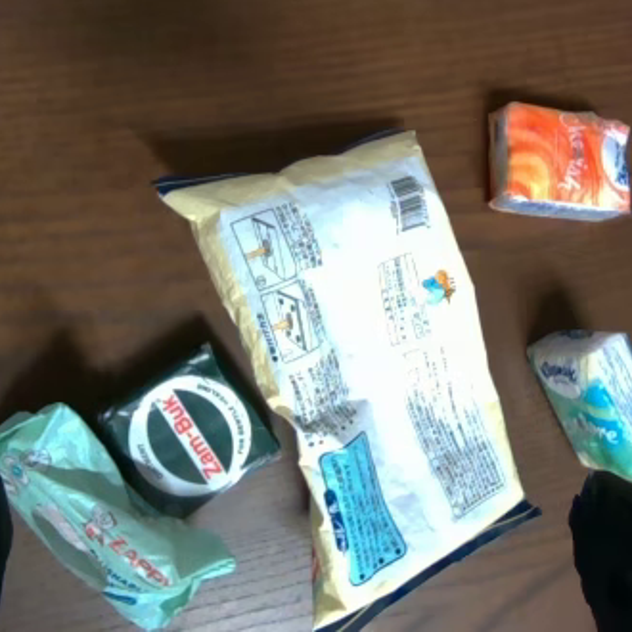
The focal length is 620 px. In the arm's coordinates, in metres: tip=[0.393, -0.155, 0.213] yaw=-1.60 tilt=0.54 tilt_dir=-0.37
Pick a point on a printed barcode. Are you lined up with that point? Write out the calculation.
Printed barcode: at (406, 190)
Going straight down, the gripper lands at: (199, 382)
Error right in the image ≈ 0.090 m
Error up in the image ≈ 0.089 m
Image right, in the arm's axes = (cos(yaw), sin(yaw)) = (cos(-1.60), sin(-1.60)) = (-0.029, -1.000)
Image up, in the arm's axes = (-sin(yaw), cos(yaw)) = (1.000, -0.029)
Move = error right × image right + error up × image up = 0.090 × (-0.029, -1.000) + 0.089 × (1.000, -0.029) = (0.086, -0.093) m
Target = tip + move = (0.393, -0.155) + (0.086, -0.093) = (0.479, -0.248) m
Length of the move = √(0.086² + (-0.093)²) = 0.127 m
Lined up (within 0.02 m)? 0.127 ≥ 0.02, so no
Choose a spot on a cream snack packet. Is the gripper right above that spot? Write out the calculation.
Cream snack packet: at (326, 242)
Going straight down, the gripper lands at: (199, 382)
Error right in the image ≈ 0.050 m
Error up in the image ≈ 0.062 m
Image right, in the arm's axes = (cos(yaw), sin(yaw)) = (cos(-1.60), sin(-1.60)) = (-0.029, -1.000)
Image up, in the arm's axes = (-sin(yaw), cos(yaw)) = (1.000, -0.029)
Move = error right × image right + error up × image up = 0.050 × (-0.029, -1.000) + 0.062 × (1.000, -0.029) = (0.061, -0.052) m
Target = tip + move = (0.393, -0.155) + (0.061, -0.052) = (0.454, -0.207) m
Length of the move = √(0.061² + (-0.052)²) = 0.080 m
Lined up (within 0.02 m)? 0.080 ≥ 0.02, so no
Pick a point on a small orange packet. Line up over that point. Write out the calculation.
Small orange packet: at (560, 173)
Going straight down, the gripper lands at: (199, 382)
Error right in the image ≈ 0.177 m
Error up in the image ≈ 0.105 m
Image right, in the arm's axes = (cos(yaw), sin(yaw)) = (cos(-1.60), sin(-1.60)) = (-0.029, -1.000)
Image up, in the arm's axes = (-sin(yaw), cos(yaw)) = (1.000, -0.029)
Move = error right × image right + error up × image up = 0.177 × (-0.029, -1.000) + 0.105 × (1.000, -0.029) = (0.100, -0.180) m
Target = tip + move = (0.393, -0.155) + (0.100, -0.180) = (0.493, -0.335) m
Length of the move = √(0.100² + (-0.180)²) = 0.206 m
Lined up before moving (within 0.02 m)? 0.206 ≥ 0.02, so no
